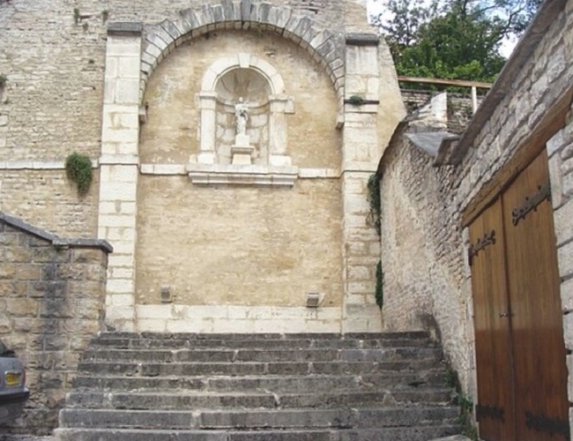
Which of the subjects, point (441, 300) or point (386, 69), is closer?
point (441, 300)

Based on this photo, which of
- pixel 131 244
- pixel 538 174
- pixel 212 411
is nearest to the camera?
pixel 538 174

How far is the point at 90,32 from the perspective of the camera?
479 inches

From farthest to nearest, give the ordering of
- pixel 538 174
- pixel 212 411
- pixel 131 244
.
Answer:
pixel 131 244 > pixel 212 411 > pixel 538 174

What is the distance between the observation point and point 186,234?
37.8 feet

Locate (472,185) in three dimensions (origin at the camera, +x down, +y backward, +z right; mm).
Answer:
(-295, -6188, 1571)

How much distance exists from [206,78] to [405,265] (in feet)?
16.1

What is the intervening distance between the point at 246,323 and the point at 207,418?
4.92 m

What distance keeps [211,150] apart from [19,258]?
4.95 metres

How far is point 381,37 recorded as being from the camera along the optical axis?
495 inches

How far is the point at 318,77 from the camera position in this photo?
12375 millimetres

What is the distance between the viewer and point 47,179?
37.7 feet

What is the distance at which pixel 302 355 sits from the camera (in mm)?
7441

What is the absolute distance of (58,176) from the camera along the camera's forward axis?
1150cm

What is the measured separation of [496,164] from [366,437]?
8.36 feet

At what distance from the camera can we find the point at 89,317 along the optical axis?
7.40 meters

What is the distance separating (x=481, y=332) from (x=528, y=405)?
125 cm

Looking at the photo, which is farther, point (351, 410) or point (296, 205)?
point (296, 205)

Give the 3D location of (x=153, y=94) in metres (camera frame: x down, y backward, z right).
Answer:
(-2.07, -12.04, -2.19)

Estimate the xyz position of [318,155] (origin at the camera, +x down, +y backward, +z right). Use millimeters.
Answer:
(-1073, -12102, 533)

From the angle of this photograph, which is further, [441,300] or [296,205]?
[296,205]

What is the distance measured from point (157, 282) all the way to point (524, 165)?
769 cm

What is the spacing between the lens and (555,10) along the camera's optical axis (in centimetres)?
401
